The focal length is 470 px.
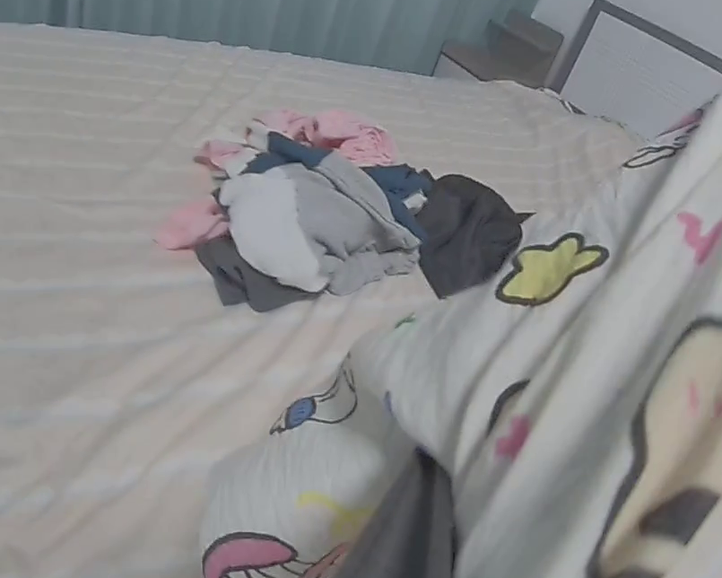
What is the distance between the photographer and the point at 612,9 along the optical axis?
1.327 metres

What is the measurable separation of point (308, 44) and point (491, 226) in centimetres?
108.7

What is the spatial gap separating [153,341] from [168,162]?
33.3 cm

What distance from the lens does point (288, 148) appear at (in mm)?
609

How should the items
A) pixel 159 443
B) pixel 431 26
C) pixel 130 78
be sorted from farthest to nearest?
pixel 431 26
pixel 130 78
pixel 159 443

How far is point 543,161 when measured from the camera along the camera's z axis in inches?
42.70

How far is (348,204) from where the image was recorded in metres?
0.573

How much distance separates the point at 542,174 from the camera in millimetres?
1017

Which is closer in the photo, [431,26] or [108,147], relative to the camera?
[108,147]

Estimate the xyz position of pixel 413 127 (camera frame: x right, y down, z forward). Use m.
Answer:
(0.113, -0.368, 1.023)

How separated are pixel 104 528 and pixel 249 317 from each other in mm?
258

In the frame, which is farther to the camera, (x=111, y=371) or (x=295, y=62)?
(x=295, y=62)

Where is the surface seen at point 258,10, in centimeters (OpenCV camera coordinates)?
(-35.2, -84.1, 129.3)

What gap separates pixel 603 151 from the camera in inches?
43.28

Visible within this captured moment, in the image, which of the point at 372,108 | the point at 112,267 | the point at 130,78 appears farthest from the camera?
the point at 372,108

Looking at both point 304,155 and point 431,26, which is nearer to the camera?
point 304,155

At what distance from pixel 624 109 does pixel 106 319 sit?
63.67 inches

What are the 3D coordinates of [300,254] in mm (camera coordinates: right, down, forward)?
(-68, -37, 519)

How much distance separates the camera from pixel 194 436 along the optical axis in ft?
1.349

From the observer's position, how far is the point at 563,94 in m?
1.601

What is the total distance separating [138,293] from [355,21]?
134.0cm

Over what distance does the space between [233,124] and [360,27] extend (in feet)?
3.020

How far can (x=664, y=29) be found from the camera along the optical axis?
1178 millimetres
